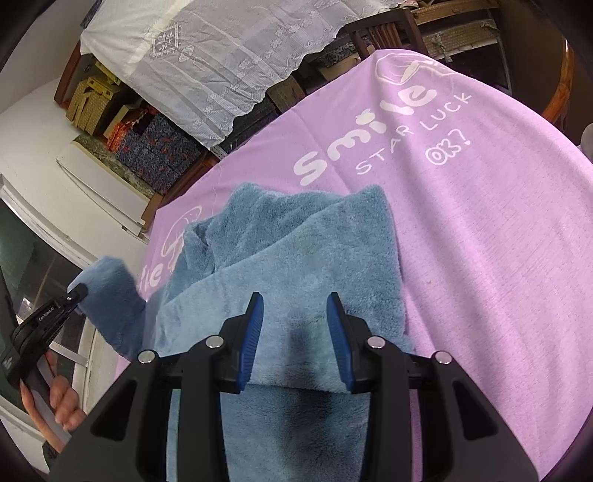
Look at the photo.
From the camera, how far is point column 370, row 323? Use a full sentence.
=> The distance from the camera to point column 370, row 323 is 11.3 cm.
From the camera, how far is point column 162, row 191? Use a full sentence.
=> The distance from the camera to point column 162, row 191 is 138.5 cm.
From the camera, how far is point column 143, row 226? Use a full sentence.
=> The distance from the camera to point column 143, row 226 is 123.2 cm.
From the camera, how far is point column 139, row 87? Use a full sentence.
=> The distance from the camera to point column 139, row 87 is 70.4 cm.
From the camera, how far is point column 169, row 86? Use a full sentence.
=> The distance from the camera to point column 169, row 86 is 74.2 cm.
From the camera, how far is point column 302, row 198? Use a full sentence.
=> The distance from the camera to point column 302, row 198 is 21.8 cm.
